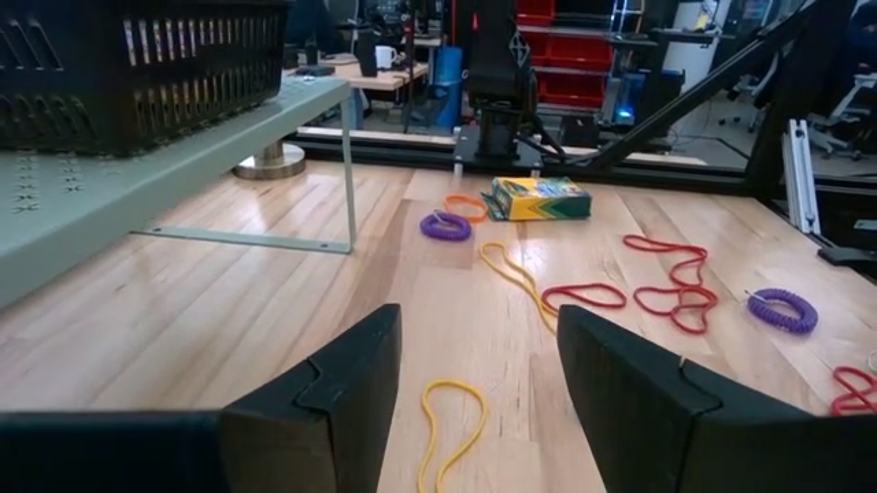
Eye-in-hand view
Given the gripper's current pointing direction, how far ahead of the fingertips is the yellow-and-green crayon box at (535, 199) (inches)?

15.2

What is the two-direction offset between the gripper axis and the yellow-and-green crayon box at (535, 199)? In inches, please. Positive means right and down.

(+3.6, +2.3)

